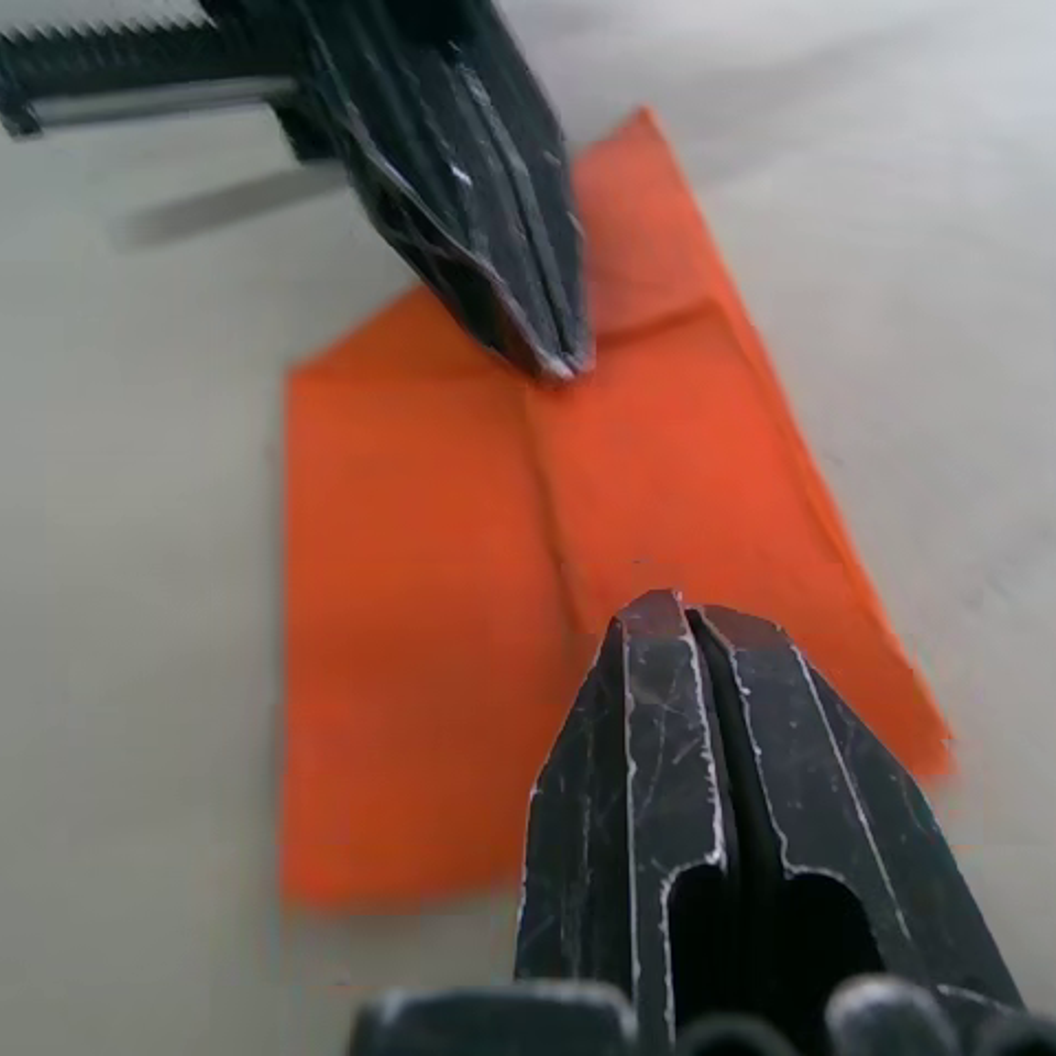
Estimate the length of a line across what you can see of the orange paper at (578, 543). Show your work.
Actual span ≈ 7.7 cm
Endpoints: (289, 682), (799, 438)
Span in pixels = √((799 - 289)² + (682 - 438)²) = 565 px
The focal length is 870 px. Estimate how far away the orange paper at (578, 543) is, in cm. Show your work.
Distance from the camera = focal length × actual span / span in pixels = 870 × 7.7 / 565 = 11.9 cm
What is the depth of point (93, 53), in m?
0.130
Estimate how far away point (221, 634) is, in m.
0.115
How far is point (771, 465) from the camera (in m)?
0.124
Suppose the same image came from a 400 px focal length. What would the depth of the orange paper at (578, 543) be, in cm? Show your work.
Distance from the camera = focal length × actual span / span in pixels = 400 × 7.7 / 565 = 5.5 cm
